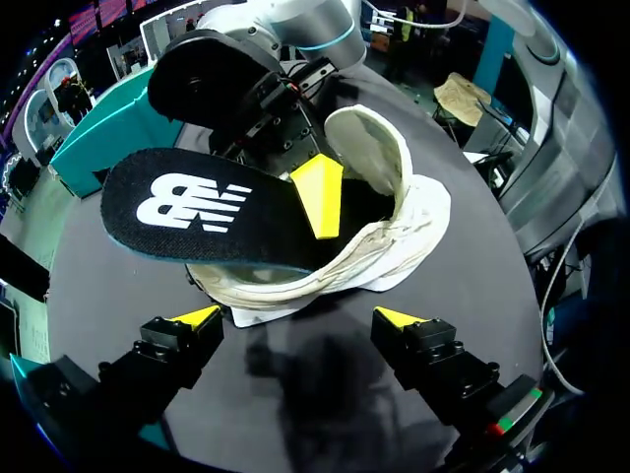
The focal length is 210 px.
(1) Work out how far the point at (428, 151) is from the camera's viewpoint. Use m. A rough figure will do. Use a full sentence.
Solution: The depth of the point at (428, 151) is 0.33 metres.
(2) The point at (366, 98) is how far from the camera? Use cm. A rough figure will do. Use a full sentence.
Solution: The camera sees the point at (366, 98) at a depth of 43 centimetres.
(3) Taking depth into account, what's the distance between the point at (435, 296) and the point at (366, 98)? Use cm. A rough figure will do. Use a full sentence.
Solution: The distance from the point at (435, 296) to the point at (366, 98) is 48 centimetres.
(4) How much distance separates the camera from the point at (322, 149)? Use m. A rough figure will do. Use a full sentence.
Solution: The distance between the lens and the point at (322, 149) is 0.10 metres.
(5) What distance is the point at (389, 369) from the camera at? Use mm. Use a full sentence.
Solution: The point at (389, 369) sits 168 millimetres from the camera.
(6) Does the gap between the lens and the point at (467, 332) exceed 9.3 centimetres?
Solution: yep
